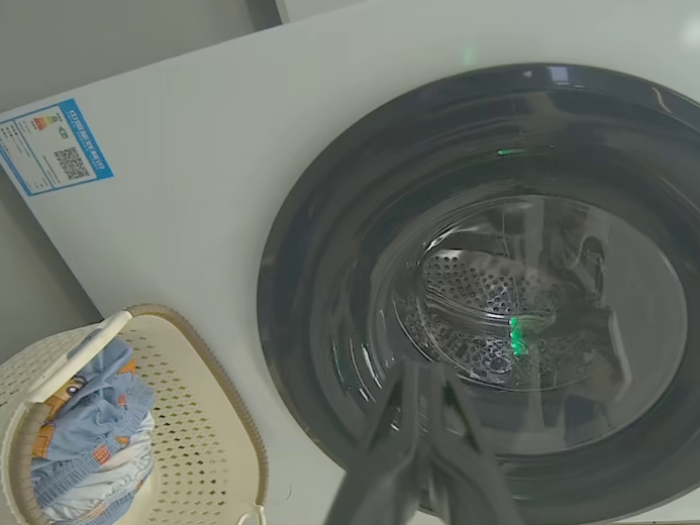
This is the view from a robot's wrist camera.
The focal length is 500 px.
Query: Which of the door at 332,238 or point 535,104 is the shorter distance from the camera?
Result: Point 535,104 is nearer.
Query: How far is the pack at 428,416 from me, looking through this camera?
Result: I can't tell, because I don't see any pack.
Query: Give me the range from the camera to point 25,314.
Result: About 51.4 cm.
